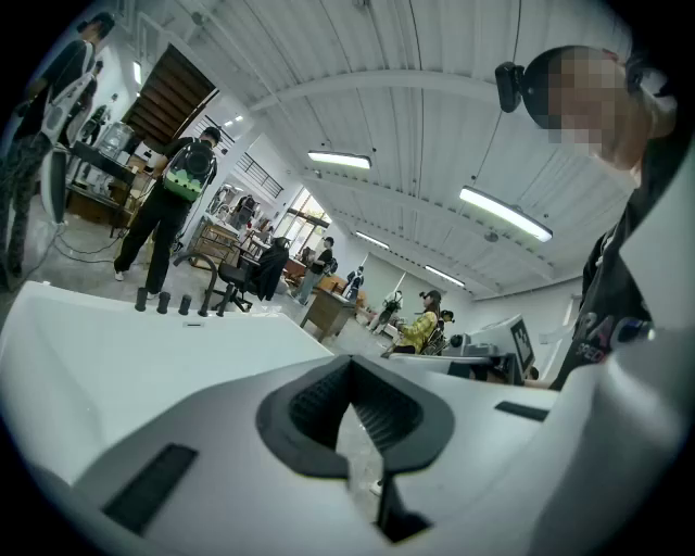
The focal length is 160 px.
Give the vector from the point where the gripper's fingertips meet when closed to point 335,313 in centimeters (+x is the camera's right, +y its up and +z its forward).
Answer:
(-19.9, -47.6, 217.7)

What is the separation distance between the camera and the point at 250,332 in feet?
2.558

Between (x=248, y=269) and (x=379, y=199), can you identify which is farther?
(x=379, y=199)

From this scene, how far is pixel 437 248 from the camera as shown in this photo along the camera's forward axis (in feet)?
11.892

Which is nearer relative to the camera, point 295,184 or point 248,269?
point 248,269

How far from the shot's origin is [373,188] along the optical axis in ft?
8.785

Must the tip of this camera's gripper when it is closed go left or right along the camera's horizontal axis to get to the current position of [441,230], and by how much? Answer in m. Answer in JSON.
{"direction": "right", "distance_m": 1.806}

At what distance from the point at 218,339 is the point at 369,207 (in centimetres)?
361.5

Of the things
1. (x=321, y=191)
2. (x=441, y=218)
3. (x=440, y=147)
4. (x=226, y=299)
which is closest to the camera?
(x=226, y=299)

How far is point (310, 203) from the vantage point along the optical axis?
429.4 centimetres

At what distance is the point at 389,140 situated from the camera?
5.454 ft

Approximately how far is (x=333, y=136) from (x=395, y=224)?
7.478ft

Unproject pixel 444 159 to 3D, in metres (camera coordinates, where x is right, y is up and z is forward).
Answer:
(1.107, 1.350, 1.500)

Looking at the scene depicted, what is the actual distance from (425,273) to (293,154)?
4179mm

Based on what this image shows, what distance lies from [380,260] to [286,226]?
2745mm

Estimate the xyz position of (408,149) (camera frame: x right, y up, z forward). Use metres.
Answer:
(0.735, 1.548, 1.649)

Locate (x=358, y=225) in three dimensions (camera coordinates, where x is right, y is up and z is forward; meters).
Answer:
(0.278, 1.362, 4.294)

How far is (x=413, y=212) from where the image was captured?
9.411 feet

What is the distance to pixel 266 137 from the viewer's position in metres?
2.184

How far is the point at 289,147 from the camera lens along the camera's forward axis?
8.477 ft

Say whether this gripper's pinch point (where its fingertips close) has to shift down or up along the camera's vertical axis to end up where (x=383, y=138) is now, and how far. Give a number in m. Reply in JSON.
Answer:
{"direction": "up", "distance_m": 1.768}

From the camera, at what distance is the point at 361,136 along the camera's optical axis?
1.791 m

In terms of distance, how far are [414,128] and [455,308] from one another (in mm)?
4323

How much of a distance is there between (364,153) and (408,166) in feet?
2.247

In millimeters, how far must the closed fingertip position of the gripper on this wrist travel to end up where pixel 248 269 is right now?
1782

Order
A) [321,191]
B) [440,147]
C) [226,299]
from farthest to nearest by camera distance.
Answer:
[321,191], [440,147], [226,299]

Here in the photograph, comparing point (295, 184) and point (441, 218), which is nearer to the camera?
point (441, 218)
